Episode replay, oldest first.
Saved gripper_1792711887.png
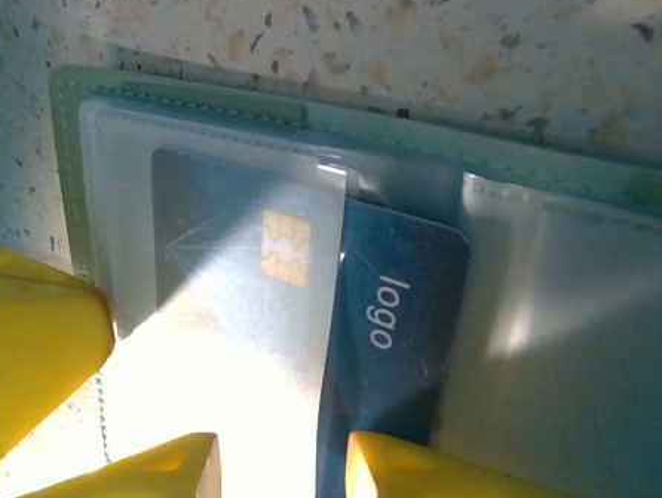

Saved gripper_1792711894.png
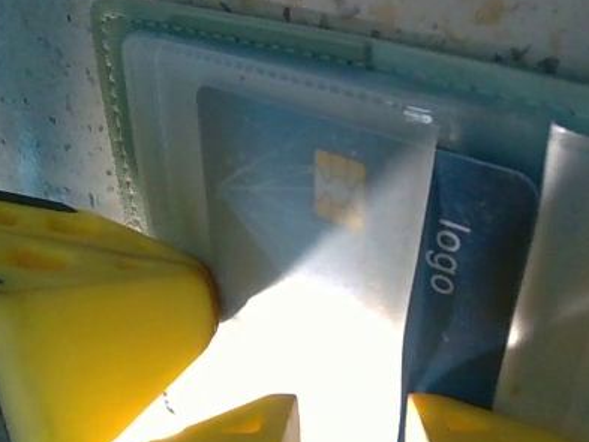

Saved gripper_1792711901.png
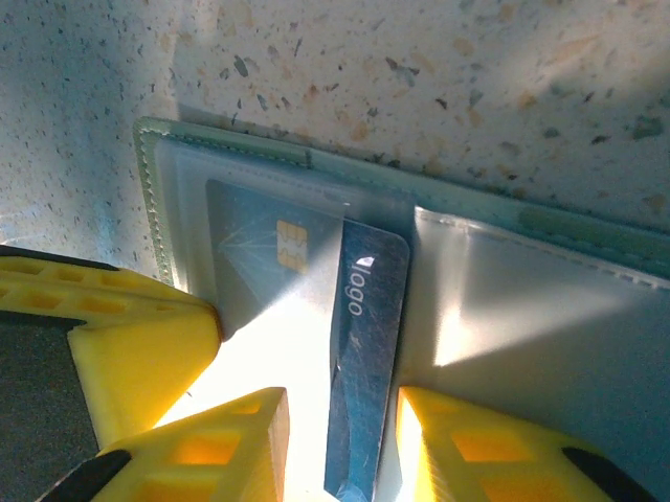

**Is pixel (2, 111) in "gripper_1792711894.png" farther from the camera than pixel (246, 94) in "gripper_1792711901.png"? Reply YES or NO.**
YES

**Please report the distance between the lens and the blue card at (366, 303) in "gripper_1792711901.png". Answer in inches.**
approximately 3.3 inches

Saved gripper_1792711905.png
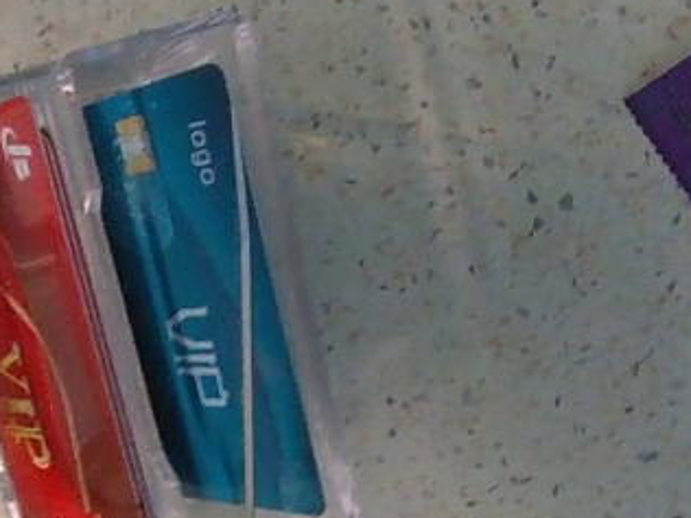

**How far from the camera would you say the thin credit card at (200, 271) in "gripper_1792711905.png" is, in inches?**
approximately 6.3 inches

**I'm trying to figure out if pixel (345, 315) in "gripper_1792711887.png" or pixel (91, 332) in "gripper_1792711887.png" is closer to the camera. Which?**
pixel (345, 315) in "gripper_1792711887.png"

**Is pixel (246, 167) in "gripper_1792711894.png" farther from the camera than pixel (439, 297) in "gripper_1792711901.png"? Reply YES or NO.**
YES

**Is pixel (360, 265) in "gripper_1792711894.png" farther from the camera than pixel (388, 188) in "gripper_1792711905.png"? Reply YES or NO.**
NO

